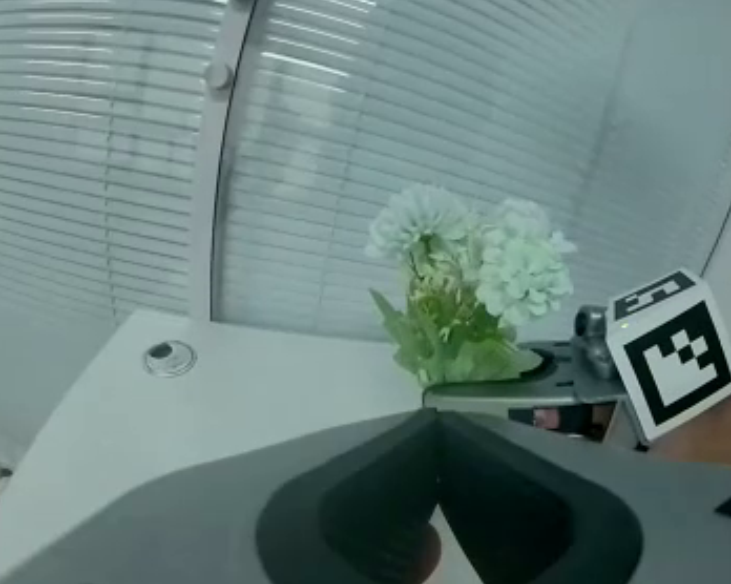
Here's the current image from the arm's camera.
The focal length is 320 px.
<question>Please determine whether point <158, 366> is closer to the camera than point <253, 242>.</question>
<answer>Yes</answer>
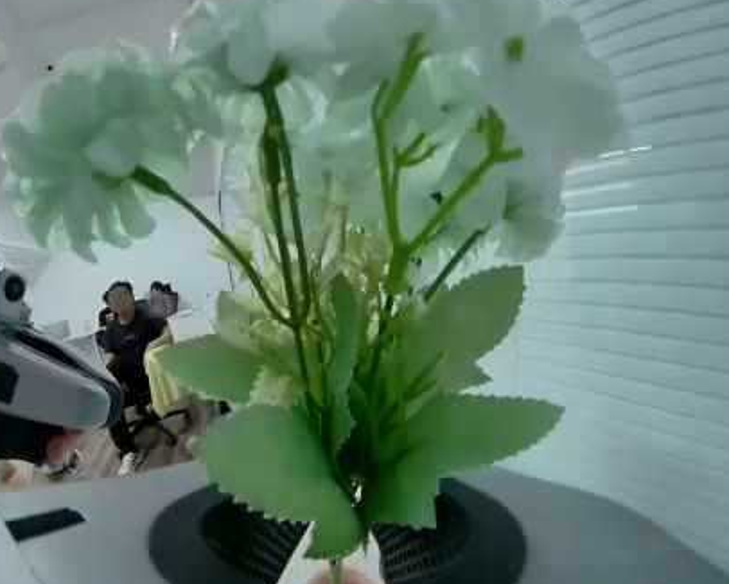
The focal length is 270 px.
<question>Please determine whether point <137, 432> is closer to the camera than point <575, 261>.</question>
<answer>No</answer>
